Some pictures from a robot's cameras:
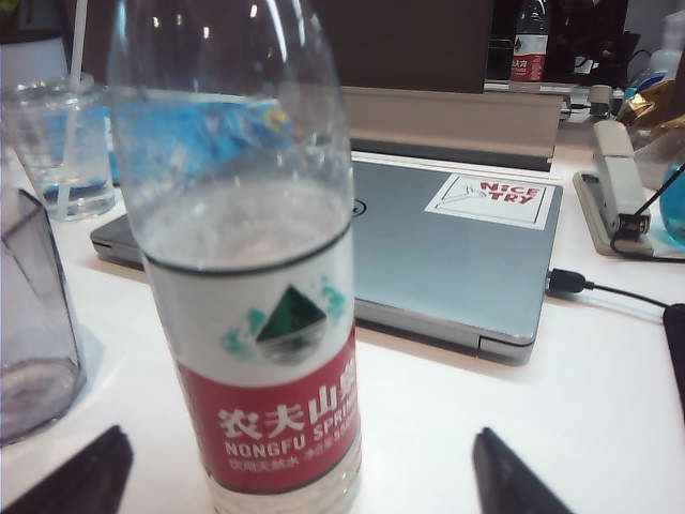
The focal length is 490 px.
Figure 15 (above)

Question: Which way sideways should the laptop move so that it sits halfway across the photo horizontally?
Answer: Left.

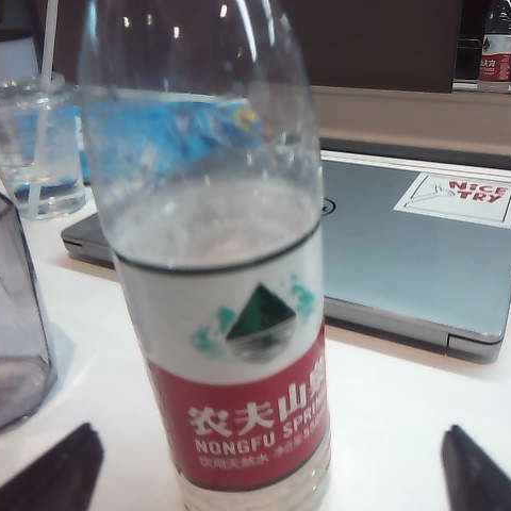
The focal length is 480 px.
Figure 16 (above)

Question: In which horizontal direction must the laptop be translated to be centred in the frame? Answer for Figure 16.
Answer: Left.

